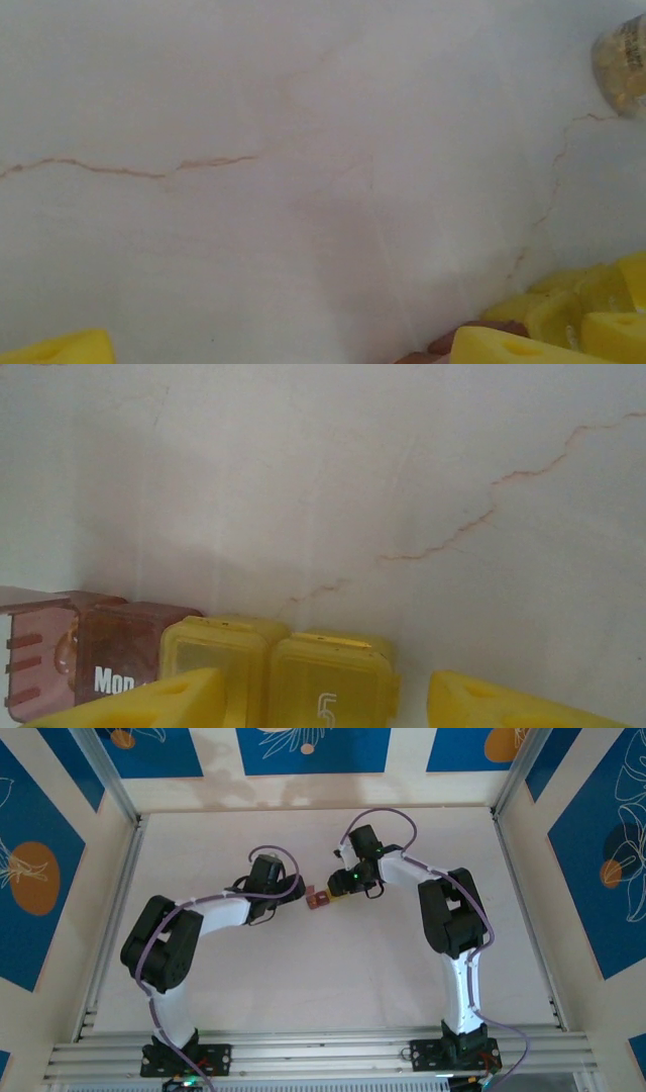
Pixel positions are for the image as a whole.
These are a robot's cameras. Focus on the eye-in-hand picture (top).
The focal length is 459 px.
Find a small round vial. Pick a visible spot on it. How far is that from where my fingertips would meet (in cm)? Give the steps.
Where the fingertips would meet: pixel (282, 351), depth ≈ 9.4 cm
Small round vial: pixel (623, 47), depth ≈ 22.9 cm
Ahead = object depth − fingertip depth = 22.9 − 9.4 = 13.5 cm
Right of the fingertips ≈ 17.5 cm
Down from the fingertips ≈ -10.3 cm
Straight-line distance = √(ahead² + right² + down²) = √(13.5² + 17.5² + (-10.3)²) = 24.4 cm
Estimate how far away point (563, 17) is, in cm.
23.9
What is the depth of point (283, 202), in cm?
15.0
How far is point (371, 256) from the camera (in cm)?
15.9
